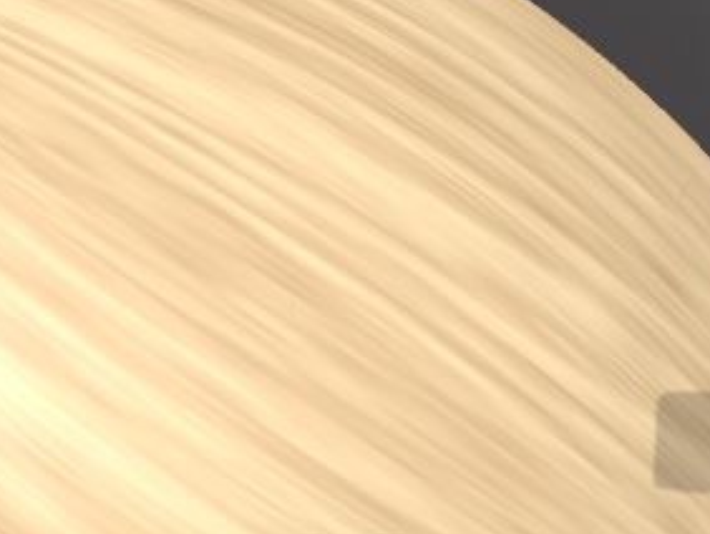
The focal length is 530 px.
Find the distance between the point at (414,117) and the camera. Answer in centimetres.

approx. 17.8 cm

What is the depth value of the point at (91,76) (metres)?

approx. 0.161 m

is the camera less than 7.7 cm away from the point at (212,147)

no

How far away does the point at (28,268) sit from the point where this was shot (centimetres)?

approx. 14.0 cm

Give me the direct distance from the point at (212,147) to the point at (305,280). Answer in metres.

approx. 0.052 m

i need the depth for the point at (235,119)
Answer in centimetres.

approx. 16.5 cm

